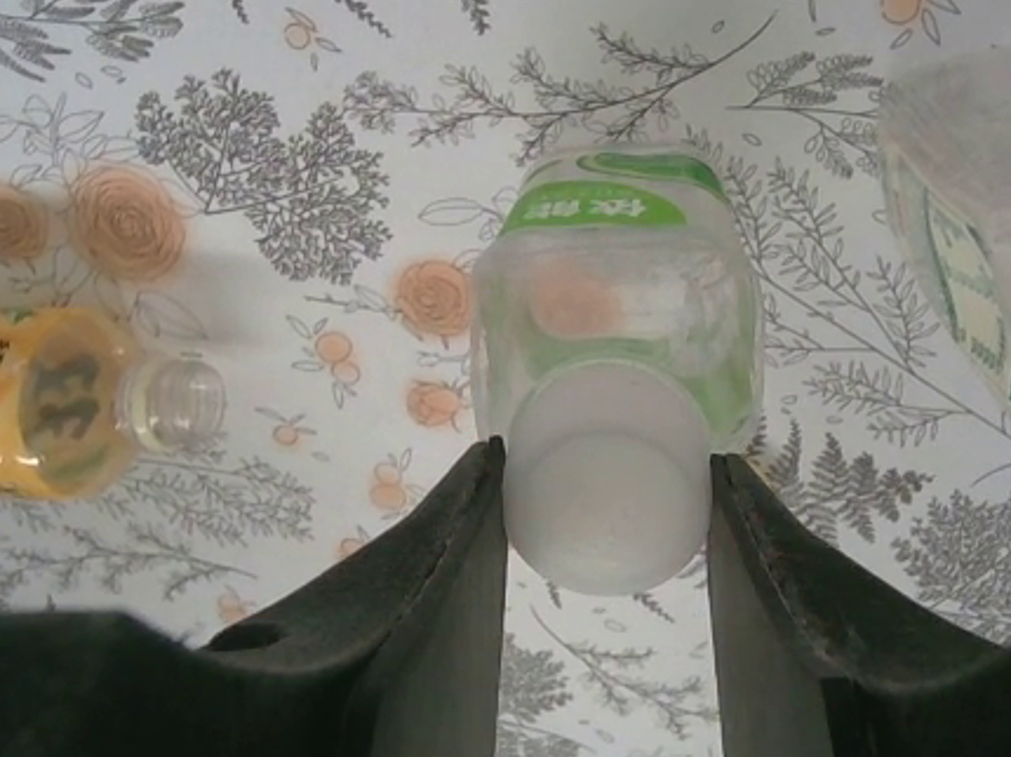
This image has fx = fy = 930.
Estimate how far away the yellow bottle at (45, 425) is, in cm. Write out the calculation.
Physical size ≈ 5.7 cm
Opposite edges: (45, 311), (45, 497)
Size in pixels = 497 − 311 = 186 px
Depth = focal length × physical size ÷ size in pixels = 930 × 5.7 ÷ 186 = 28.5 cm
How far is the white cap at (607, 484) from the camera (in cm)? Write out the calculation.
Physical size ≈ 3.5 cm
Opposite edges: (607, 363), (607, 593)
Size in pixels = 593 − 363 = 230 px
Depth = focal length × physical size ÷ size in pixels = 930 × 3.5 ÷ 230 = 14.2 cm
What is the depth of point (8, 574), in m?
0.37
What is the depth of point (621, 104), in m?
0.27
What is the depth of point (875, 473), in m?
0.32
